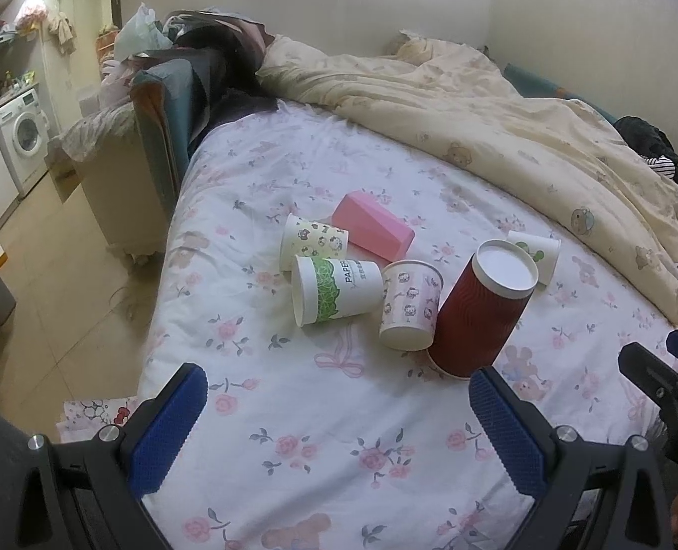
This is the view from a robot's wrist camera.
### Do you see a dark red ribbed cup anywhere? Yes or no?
Yes.

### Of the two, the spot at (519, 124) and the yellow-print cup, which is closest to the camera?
Comparing how far the spot at (519, 124) and the yellow-print cup are from the camera, the nearer is the yellow-print cup.

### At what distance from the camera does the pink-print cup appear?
The image puts the pink-print cup at a depth of 27.7 cm.

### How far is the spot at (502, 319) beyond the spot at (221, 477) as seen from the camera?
Taking the spot at (221, 477) as the reference, the spot at (502, 319) is farther away by 4.0 cm.

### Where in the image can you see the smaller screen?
I can't find the smaller screen in this picture.

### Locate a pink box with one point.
(373, 225)

